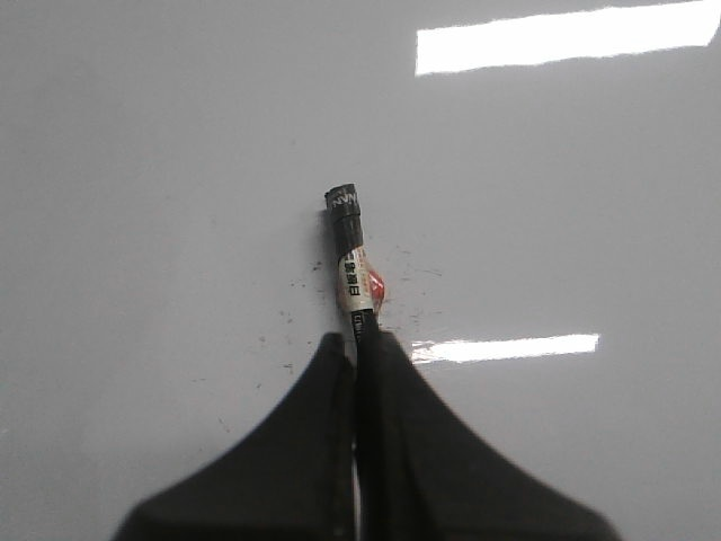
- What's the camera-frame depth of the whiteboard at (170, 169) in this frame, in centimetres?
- About 37.4 cm
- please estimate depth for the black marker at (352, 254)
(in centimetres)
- About 32.4 cm
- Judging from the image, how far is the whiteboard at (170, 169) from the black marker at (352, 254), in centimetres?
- About 14.4 cm
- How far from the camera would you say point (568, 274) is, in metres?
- About 0.354 m
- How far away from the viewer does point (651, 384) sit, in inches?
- About 13.3 in
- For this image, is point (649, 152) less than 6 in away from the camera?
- Nope
